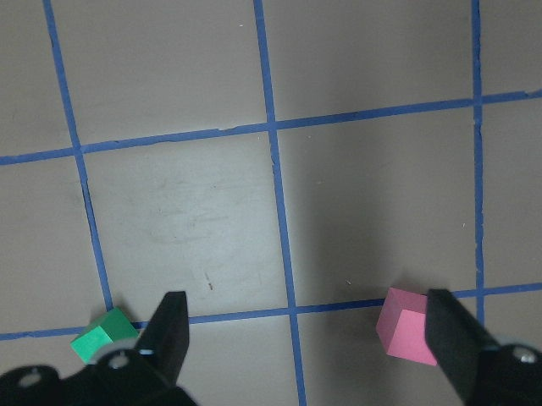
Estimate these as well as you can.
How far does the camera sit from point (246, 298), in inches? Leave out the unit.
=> 20
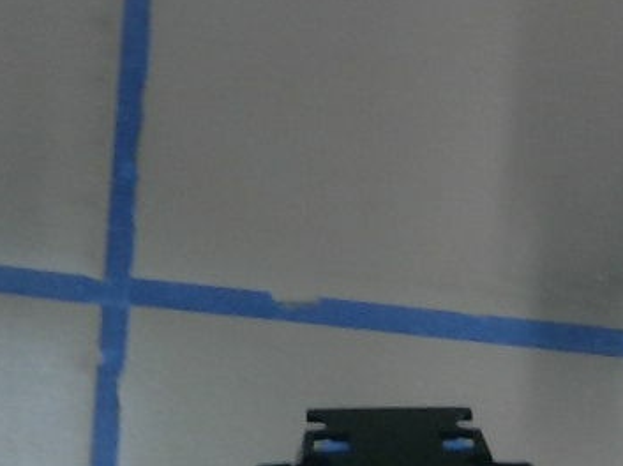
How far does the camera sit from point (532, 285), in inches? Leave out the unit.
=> 11
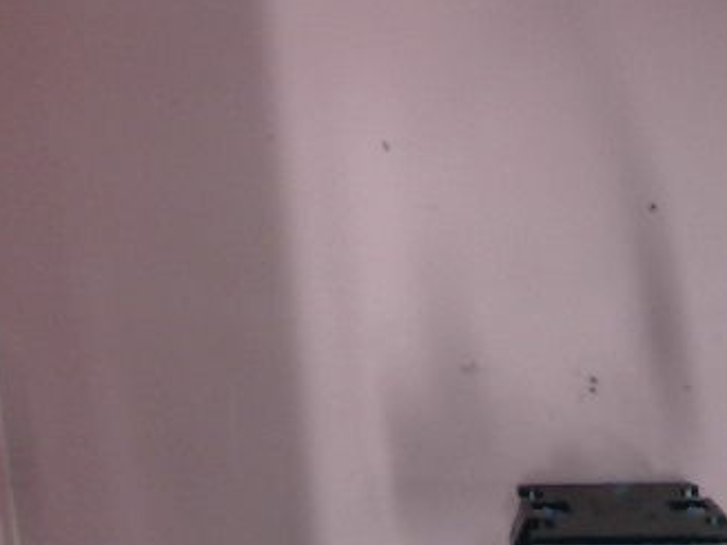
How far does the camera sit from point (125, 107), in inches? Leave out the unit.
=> 7
